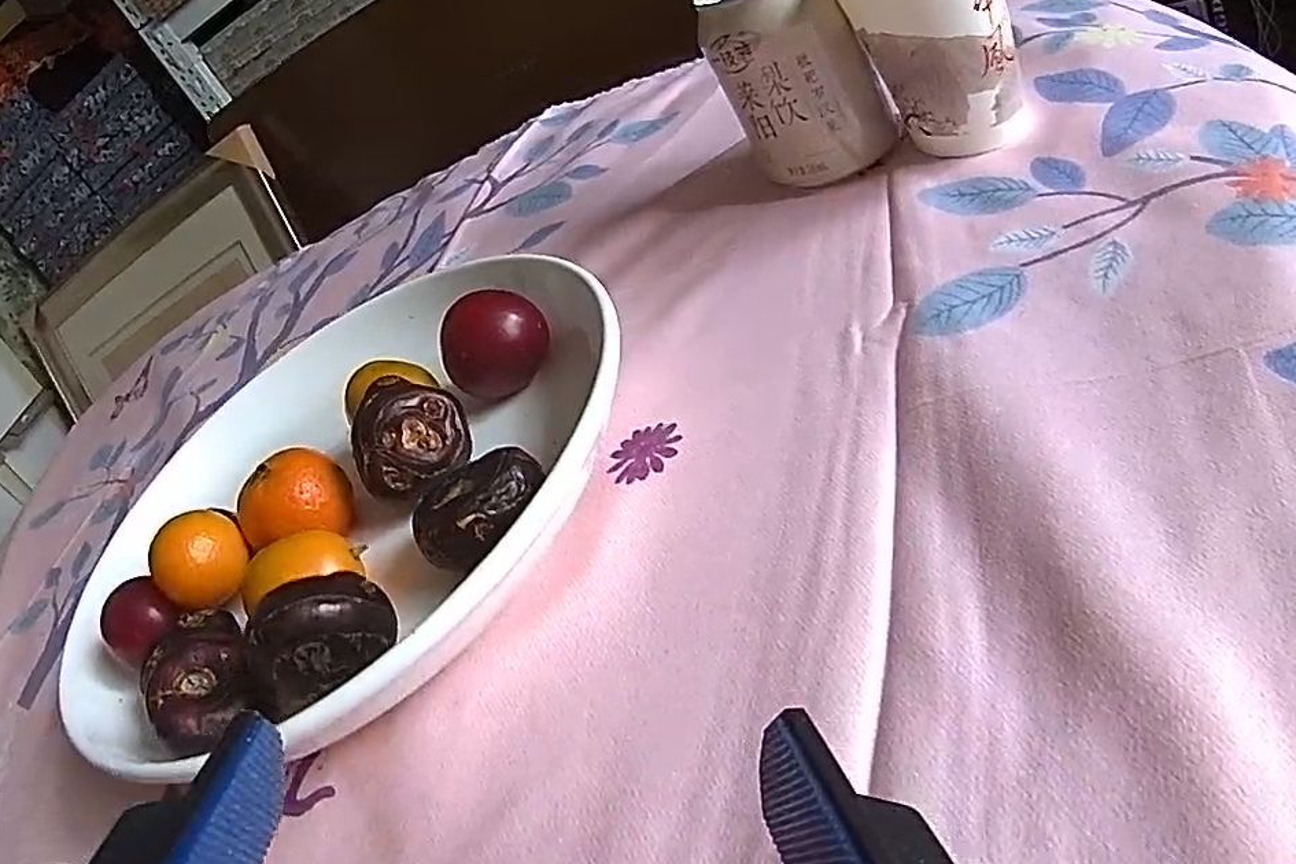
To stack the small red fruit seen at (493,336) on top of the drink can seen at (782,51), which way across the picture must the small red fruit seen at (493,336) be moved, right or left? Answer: right
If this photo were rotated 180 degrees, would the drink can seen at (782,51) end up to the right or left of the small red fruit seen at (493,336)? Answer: left
